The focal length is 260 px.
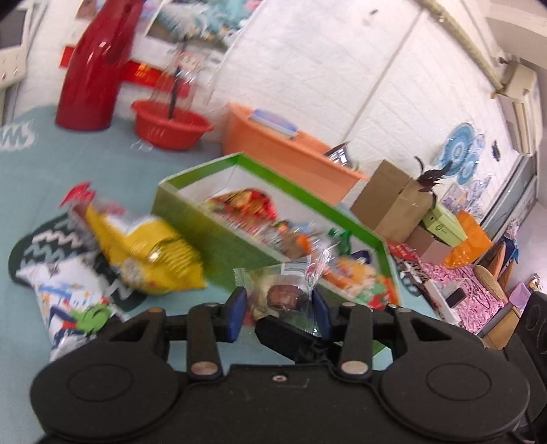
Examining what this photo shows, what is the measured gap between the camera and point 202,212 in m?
0.212

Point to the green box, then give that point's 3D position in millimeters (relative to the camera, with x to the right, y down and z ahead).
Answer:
(219,236), at (-52, 2, 216)

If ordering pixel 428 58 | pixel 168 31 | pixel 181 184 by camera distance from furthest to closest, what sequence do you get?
pixel 428 58
pixel 168 31
pixel 181 184

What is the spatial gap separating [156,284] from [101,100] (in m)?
0.430

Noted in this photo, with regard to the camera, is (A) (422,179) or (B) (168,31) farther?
(A) (422,179)

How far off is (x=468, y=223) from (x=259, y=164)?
1.251 m

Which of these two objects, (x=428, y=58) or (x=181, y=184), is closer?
(x=181, y=184)

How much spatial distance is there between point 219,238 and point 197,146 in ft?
1.280

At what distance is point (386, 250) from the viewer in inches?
14.40

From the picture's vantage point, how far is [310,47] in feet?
1.724

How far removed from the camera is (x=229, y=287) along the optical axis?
241mm

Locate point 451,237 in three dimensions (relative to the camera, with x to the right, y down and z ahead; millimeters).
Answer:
(777, 15, 970)

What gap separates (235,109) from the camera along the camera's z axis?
1.456 ft

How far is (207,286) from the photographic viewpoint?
23.9cm

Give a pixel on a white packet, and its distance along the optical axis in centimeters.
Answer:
(68, 297), 11.5 centimeters

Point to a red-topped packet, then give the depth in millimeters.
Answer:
(82,202), 156 millimeters

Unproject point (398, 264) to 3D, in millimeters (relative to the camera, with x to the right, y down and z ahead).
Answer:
(394, 101, 783)

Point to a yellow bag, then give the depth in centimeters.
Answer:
(150, 253), 14.7 centimeters

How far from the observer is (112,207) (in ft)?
0.629

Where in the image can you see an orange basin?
(291, 154)

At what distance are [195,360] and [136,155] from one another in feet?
1.352

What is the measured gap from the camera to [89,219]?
0.143m

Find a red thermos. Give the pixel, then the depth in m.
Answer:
(92, 68), 0.286 m
